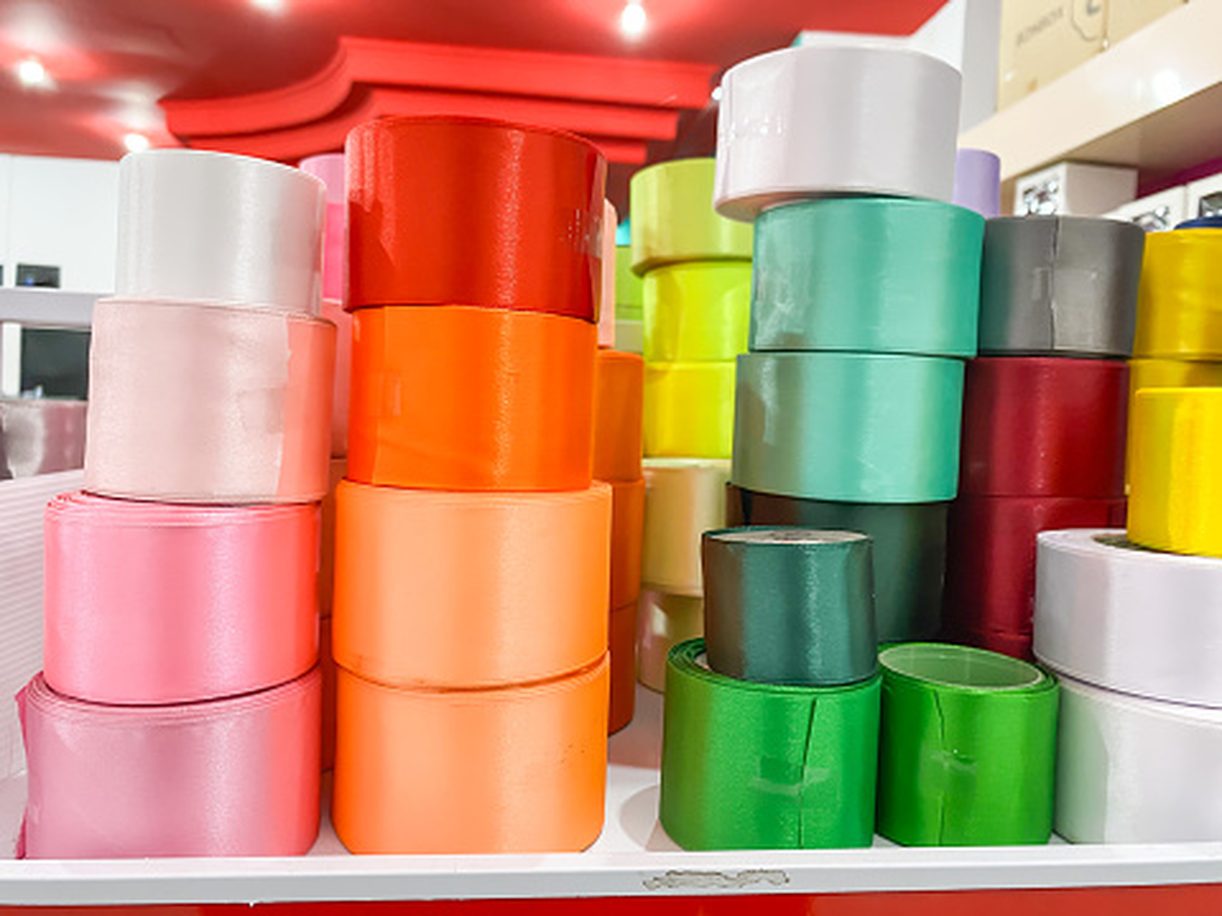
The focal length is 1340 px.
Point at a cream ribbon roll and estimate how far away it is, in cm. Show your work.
Position in the image: (207, 404)
Opposite edges: (90, 394), (330, 412)
Size in pixels = sqrt((330 - 90)**2 + (412 - 394)**2) = 241 px
Real size ~ 6.8 cm
Depth = focal length * real size / size in pixels = 1340 * 6.8 / 241 = 37.8 cm
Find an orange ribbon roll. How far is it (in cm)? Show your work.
Position in the image: (470, 766)
Opposite edges: (335, 776), (605, 756)
Size in pixels = sqrt((605 - 335)**2 + (776 - 756)**2) = 271 px
Real size ~ 7.8 cm
Depth = focal length * real size / size in pixels = 1340 * 7.8 / 271 = 38.6 cm
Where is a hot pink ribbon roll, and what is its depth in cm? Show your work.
Position in the image: (172, 776)
Opposite edges: (29, 784), (317, 769)
Size in pixels = sqrt((317 - 29)**2 + (784 - 769)**2) = 288 px
Real size ~ 7.9 cm
Depth = focal length * real size / size in pixels = 1340 * 7.9 / 288 = 36.8 cm
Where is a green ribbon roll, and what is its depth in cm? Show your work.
Position in the image: (868, 276)
Opposite edges: (756, 276), (978, 276)
Size in pixels = 978 - 756 = 222 px
Real size ~ 7.4 cm
Depth = focal length * real size / size in pixels = 1340 * 7.4 / 222 = 44.7 cm
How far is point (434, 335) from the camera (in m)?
0.383
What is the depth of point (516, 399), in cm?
39.0
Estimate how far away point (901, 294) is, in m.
0.445
